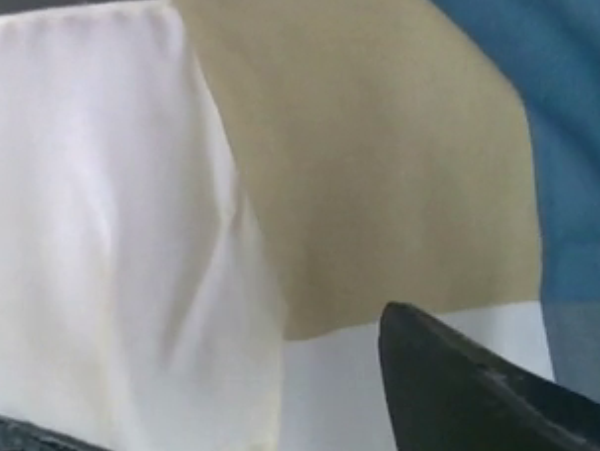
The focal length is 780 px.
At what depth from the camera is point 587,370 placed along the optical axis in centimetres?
28.1

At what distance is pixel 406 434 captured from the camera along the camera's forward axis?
137mm

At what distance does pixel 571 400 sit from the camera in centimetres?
10.3

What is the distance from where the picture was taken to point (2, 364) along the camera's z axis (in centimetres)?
21.9

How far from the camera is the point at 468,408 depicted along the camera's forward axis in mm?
110

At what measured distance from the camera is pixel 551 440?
0.292 feet

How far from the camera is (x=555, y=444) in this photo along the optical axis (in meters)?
0.088

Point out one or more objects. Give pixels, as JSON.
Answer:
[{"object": "pillow", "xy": [64, 246]}]

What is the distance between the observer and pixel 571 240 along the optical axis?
0.265 meters
